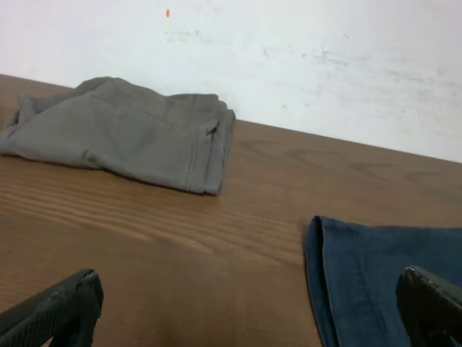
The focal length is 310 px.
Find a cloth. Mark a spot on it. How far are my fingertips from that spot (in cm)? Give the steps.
Where the fingertips would meet: at (247, 284), depth ≈ 9.5 cm
Cloth: at (116, 128), depth ≈ 42.6 cm
Forward = object depth - fingertip depth = 42.6 - 9.5 = 33.1 cm
Right of the fingertips ≈ -18.2 cm
Down from the fingertips ≈ -9.6 cm
Distance = √(forward² + right² + down²) = √(33.1² + (-18.2)² + (-9.6)²) = 39.0 cm
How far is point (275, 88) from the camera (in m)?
0.556
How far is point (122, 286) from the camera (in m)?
0.266
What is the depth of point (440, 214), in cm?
44.5
